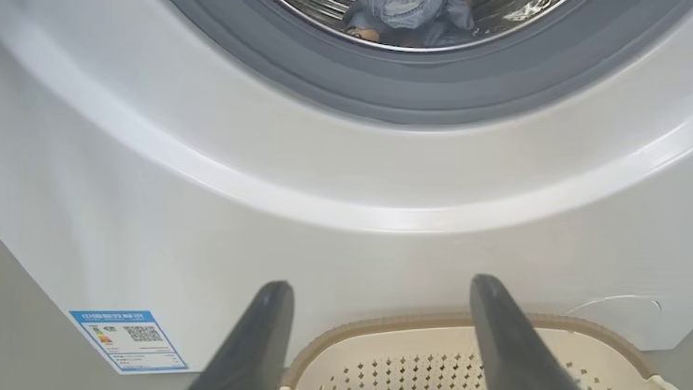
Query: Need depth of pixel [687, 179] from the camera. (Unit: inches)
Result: Pixel [687, 179] lies at roughly 10.8 inches from the camera.
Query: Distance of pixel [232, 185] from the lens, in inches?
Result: From the viewpoint of this photo, pixel [232, 185] is 11.5 inches away.
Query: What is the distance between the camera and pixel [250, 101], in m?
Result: Along the camera's viewing axis, pixel [250, 101] is 0.262 metres out.
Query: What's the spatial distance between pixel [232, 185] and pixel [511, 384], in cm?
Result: The 3D distance between pixel [232, 185] and pixel [511, 384] comes to 24.3 centimetres.
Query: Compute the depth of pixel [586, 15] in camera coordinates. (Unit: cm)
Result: In this image, the depth of pixel [586, 15] is roughly 24.1 centimetres.
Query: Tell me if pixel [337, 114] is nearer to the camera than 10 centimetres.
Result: No.
